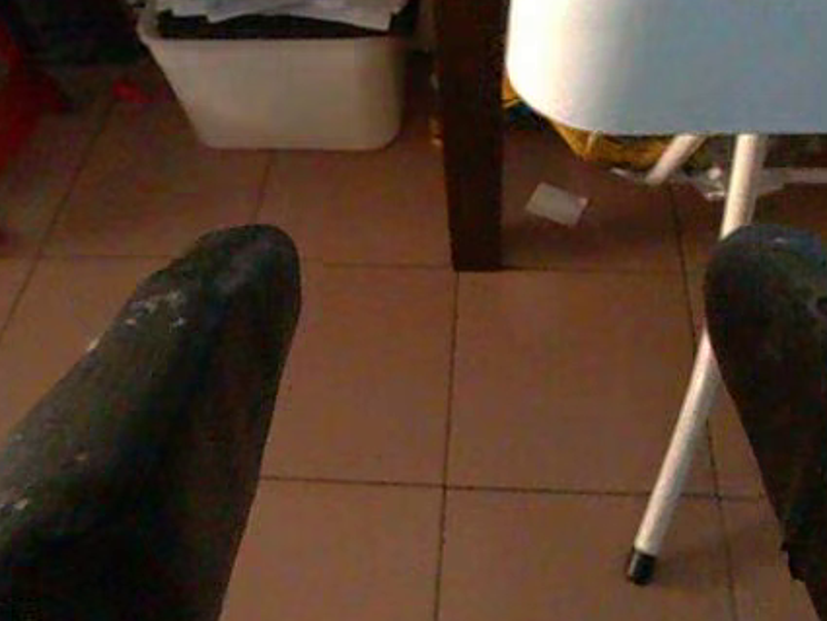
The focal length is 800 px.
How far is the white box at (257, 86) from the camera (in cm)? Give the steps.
Physical span: about 29.6 cm
Endpoints: (166, 76), (402, 102)
Span in the image = sqrt((402 - 166)^2 + (102 - 76)^2) = 237 px
Depth = focal length * physical span / span in the image = 800 * 29.6 / 237 = 99.9 cm
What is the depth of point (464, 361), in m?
0.875
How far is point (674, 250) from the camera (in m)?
0.930
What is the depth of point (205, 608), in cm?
7.0
